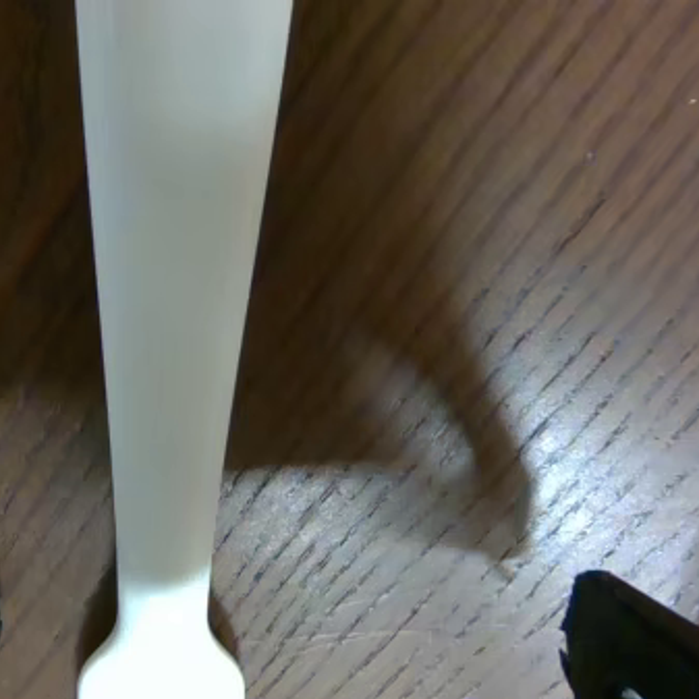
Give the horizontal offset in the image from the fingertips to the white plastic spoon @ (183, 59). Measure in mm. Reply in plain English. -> Probably 10 mm left.
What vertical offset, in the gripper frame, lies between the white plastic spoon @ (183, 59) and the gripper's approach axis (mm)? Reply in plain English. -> Nudge it 72 mm up.
